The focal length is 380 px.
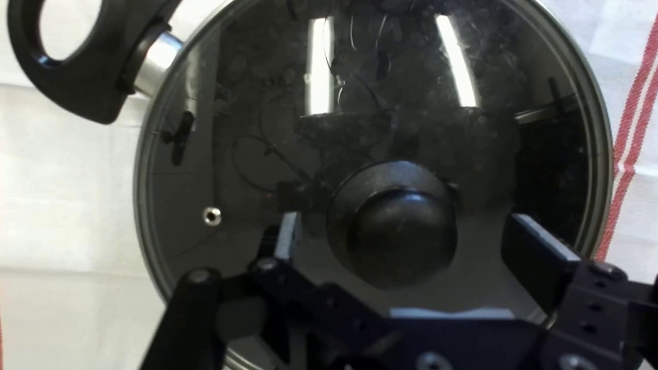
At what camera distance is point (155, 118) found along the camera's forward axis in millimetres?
196

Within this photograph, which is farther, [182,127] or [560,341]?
[182,127]

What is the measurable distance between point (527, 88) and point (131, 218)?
0.312 meters

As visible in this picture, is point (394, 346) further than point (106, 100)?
No

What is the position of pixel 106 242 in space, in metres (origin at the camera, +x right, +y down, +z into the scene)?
(-0.195, 0.049, 0.329)

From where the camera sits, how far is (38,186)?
1.035 ft

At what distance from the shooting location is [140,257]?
1.095ft

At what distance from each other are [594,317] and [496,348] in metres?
0.025

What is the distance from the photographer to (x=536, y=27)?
180mm

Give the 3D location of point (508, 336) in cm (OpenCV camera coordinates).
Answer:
(4.3, 3.6, 9.1)

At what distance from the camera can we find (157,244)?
208 mm

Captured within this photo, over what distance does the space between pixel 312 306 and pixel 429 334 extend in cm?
2.9

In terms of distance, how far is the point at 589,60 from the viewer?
0.296 metres

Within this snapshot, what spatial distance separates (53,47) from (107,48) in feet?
0.462

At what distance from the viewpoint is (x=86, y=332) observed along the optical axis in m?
0.346

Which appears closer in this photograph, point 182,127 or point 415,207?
point 415,207

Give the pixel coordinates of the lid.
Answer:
(256, 169)

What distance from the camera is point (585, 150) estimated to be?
192 millimetres
